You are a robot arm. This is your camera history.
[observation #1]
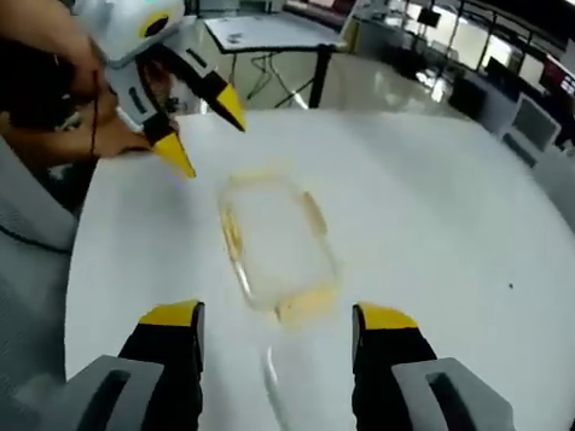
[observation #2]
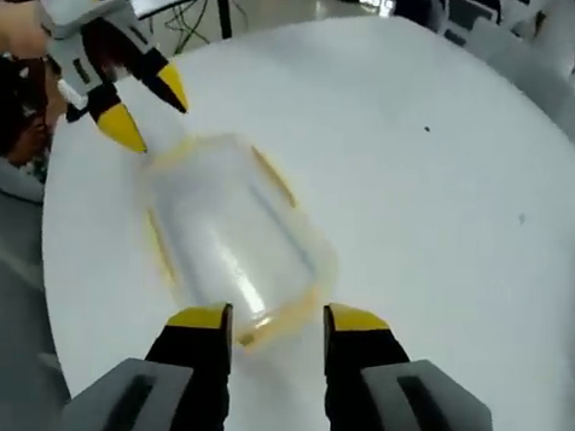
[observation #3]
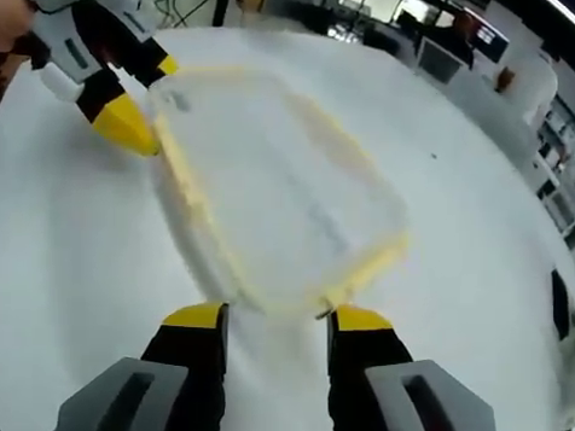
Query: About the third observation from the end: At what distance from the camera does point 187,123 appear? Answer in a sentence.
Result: Measured from the camera, point 187,123 is 42.3 centimetres away.
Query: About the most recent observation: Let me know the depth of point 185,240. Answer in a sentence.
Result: Looking through the camera, point 185,240 is about 16.0 centimetres away.
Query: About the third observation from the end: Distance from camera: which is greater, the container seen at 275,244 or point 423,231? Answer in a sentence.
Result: Of the container seen at 275,244 and point 423,231, the one sitting further away is point 423,231.
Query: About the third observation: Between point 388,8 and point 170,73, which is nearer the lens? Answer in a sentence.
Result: From the camera's viewpoint, the closer of point 170,73 and point 388,8 is point 170,73.
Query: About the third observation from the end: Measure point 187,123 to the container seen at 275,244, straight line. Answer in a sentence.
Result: The direct distance between point 187,123 and the container seen at 275,244 works out to 29.5 centimetres.
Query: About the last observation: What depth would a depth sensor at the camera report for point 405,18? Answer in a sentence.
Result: The range from the camera to point 405,18 is 334.8 centimetres.
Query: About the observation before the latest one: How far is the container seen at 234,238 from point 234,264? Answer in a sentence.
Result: The vector from the container seen at 234,238 to point 234,264 has a length of 2.8 centimetres.
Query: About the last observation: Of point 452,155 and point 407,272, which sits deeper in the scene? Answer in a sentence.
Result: Depth comparison of point 452,155 and point 407,272: the farther is point 452,155.
